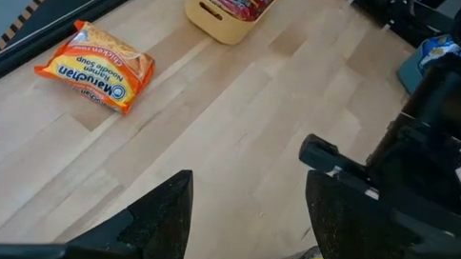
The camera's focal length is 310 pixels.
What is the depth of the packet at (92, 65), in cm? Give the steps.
True size: about 12.6 cm
Edge pixels: (60, 47), (140, 91)
Size in the image = sqrt((140 - 60)^2 + (91 - 47)^2) = 91 px
Depth = focal length * true size / size in the image = 310 * 12.6 / 91 = 42.9 cm
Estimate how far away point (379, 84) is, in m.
0.65
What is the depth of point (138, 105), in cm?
47.3
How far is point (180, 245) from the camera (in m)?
0.09
